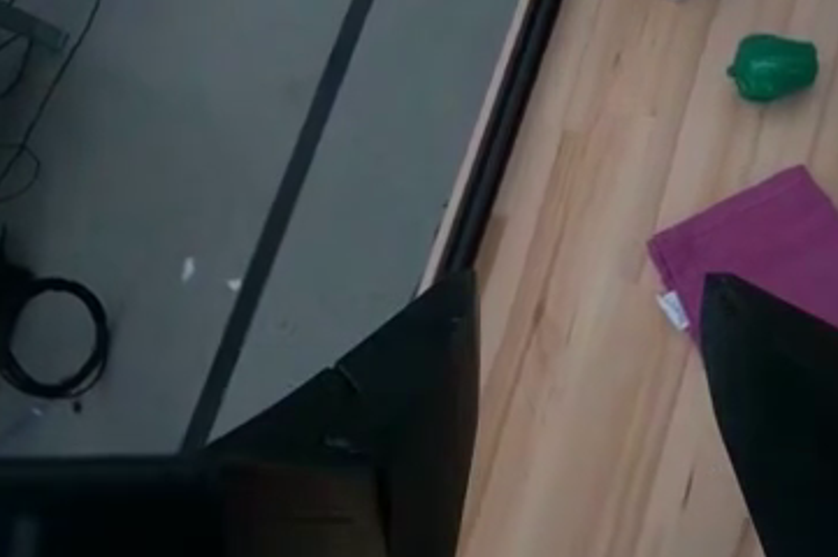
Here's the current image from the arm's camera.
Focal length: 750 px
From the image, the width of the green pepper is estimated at 57 mm.
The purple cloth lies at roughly 491 mm from the camera.
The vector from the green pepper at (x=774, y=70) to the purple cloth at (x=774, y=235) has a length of 109 mm.
